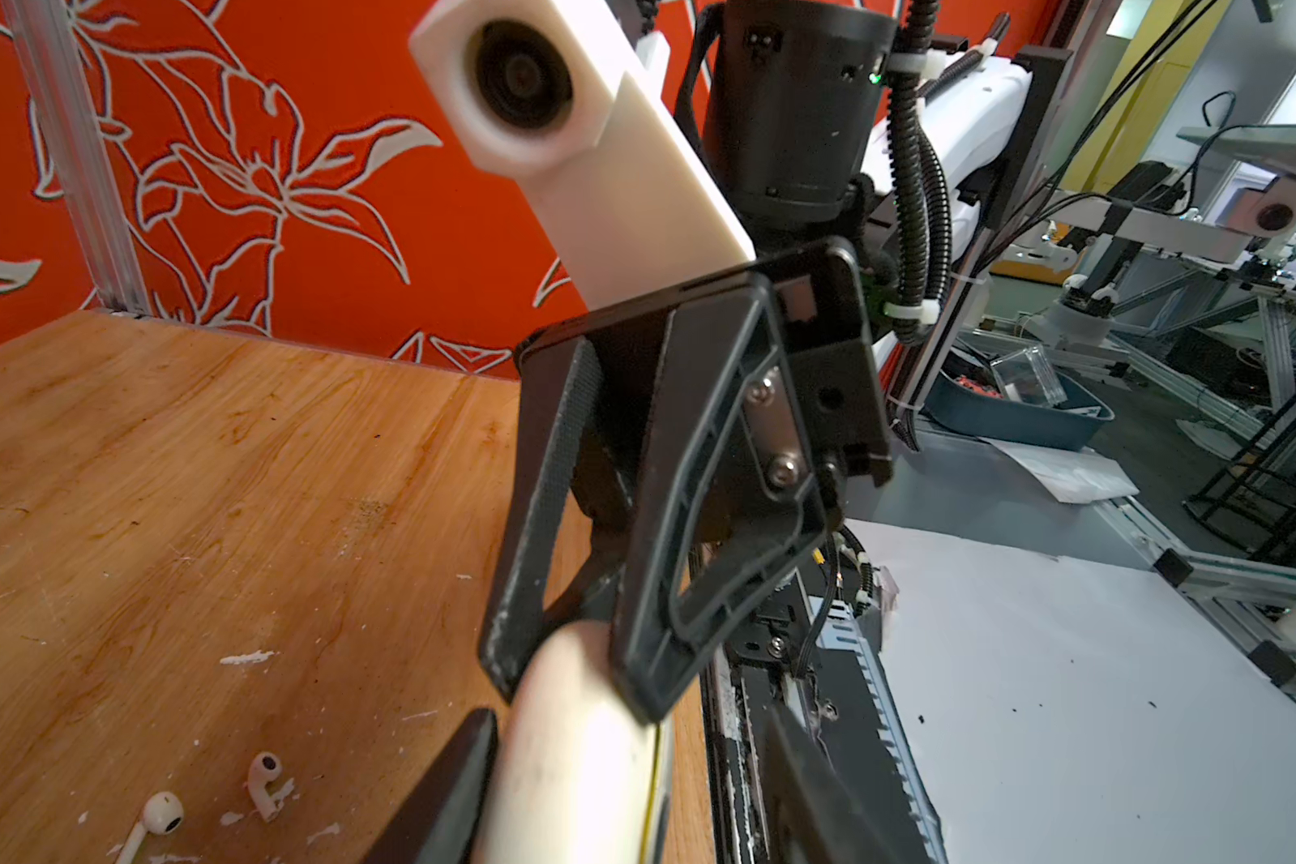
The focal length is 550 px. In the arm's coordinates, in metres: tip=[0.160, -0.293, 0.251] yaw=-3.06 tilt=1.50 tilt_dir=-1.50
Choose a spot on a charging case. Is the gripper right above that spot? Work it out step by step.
Charging case: pixel (566, 780)
Spot straight below the gripper: (623, 734)
Gap right in the image ~ -0.009 m
Gap up in the image ~ -0.012 m
Image right, in the arm's axes = (cos(yaw), sin(yaw)) = (cos(-3.06), sin(-3.06)) = (-0.997, -0.082)
Image up, in the arm's axes = (-sin(yaw), cos(yaw)) = (0.082, -0.997)
Move = gap right * image right + gap up * image up = -0.009 * (-0.997, -0.082) + (-0.012) * (0.082, -0.997) = (0.008, 0.013) m
New position = tip + move = (0.160, -0.293) + (0.008, 0.013) = (0.168, -0.280) m
Distance to move = sqrt(0.008**2 + 0.013**2) = 0.015 m
Lined up (within 0.02 m)? 0.015 < 0.02, so yes
